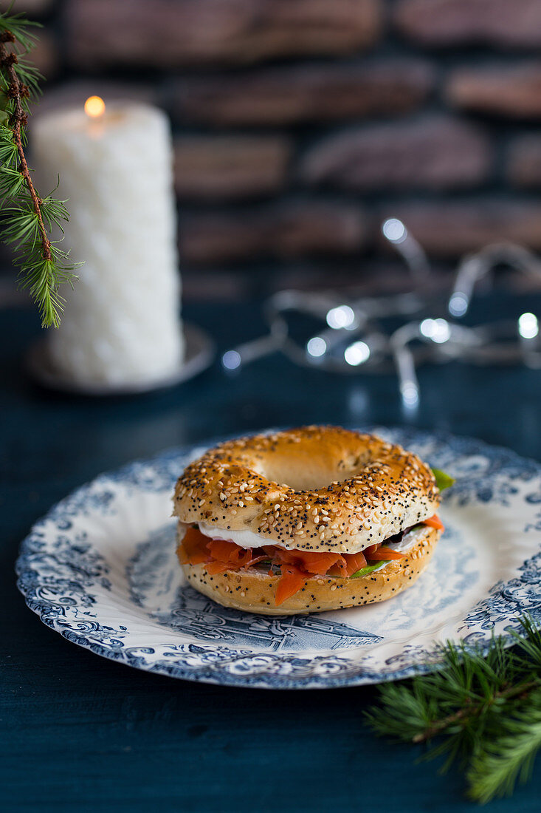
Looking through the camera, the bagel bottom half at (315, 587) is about 52.9 cm away.
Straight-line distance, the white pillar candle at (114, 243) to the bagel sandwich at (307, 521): 28.2 cm.
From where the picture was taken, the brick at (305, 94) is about 105.9 cm away.
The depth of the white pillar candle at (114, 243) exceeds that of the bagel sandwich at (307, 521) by 22.7 cm.
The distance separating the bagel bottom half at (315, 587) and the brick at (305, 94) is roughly 61.4 cm.
